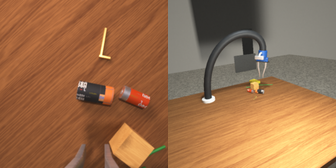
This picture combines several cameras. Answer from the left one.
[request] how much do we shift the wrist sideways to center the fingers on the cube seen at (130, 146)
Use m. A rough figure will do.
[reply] right: 0.05
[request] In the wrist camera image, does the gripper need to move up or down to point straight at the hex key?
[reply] up
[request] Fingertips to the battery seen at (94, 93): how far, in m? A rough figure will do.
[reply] 0.10
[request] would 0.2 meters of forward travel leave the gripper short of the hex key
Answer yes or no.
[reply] no
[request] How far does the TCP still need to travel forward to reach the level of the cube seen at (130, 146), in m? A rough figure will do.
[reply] 0.07
